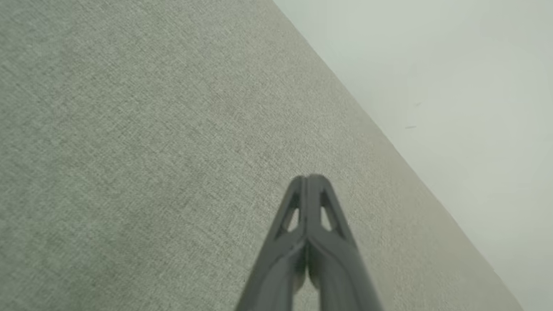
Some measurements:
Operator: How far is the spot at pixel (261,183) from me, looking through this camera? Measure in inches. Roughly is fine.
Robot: 10 in
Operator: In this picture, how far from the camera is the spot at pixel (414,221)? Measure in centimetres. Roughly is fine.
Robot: 44 cm
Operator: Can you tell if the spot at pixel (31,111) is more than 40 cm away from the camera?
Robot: No
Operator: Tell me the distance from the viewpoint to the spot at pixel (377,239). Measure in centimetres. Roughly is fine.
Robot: 32 cm
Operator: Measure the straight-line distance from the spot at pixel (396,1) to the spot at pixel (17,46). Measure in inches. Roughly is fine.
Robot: 21 in
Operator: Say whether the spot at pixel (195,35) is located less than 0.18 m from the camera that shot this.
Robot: No
